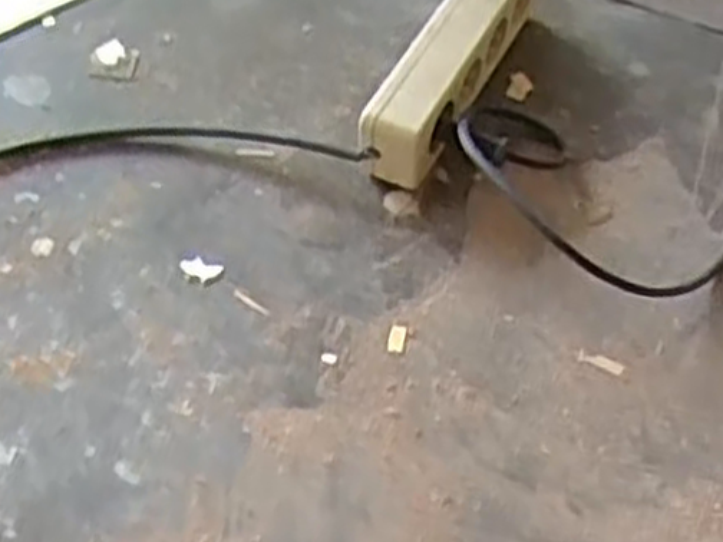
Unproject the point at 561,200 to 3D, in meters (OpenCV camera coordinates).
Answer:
(0.133, -0.047, 0.740)

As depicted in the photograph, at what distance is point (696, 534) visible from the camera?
0.611m

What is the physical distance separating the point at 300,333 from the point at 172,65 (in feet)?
0.830

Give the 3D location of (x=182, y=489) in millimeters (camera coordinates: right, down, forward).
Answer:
(-98, 121, 635)

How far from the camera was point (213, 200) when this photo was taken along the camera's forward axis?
29.37 inches

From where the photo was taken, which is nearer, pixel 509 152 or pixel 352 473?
pixel 352 473

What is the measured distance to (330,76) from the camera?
81.8 cm

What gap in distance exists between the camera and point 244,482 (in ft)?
2.083

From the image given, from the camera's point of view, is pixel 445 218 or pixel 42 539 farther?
pixel 445 218

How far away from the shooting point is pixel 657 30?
84.9cm

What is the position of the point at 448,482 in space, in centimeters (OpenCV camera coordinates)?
(4.9, 11.9, 63.3)

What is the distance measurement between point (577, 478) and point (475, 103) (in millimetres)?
282

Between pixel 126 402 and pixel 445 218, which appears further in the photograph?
pixel 445 218

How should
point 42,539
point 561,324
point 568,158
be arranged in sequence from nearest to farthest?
point 42,539 < point 561,324 < point 568,158

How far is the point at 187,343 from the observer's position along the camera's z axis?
68.6 centimetres

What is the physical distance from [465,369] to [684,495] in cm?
14.6

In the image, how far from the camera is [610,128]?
779mm

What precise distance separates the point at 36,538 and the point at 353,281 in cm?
23.5

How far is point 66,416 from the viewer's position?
2.164 ft

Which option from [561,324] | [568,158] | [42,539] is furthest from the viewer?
[568,158]

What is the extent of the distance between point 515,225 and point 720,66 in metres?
0.237

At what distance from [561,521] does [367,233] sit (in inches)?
8.77

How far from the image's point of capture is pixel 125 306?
2.300 ft
